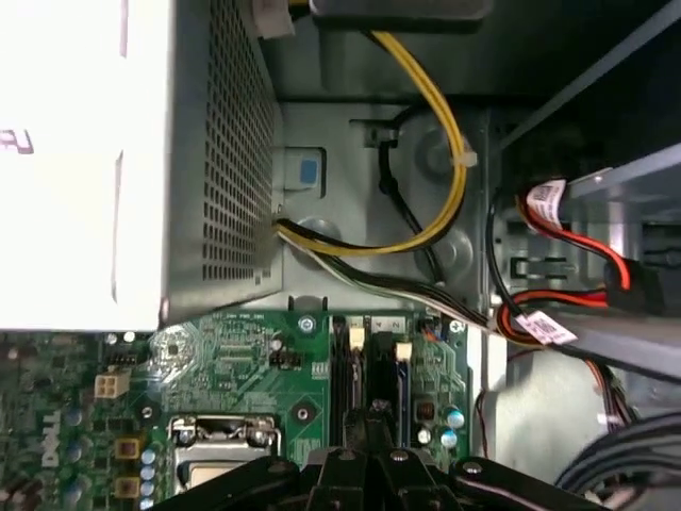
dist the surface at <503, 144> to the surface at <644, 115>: 9.6 centimeters.
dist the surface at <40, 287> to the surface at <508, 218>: 19.9 centimeters.
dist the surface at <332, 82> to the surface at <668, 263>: 19.4 centimeters.
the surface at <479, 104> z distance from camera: 21.5 centimeters.
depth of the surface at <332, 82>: 19.8 centimeters.
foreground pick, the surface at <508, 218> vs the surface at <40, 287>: The surface at <40, 287>.
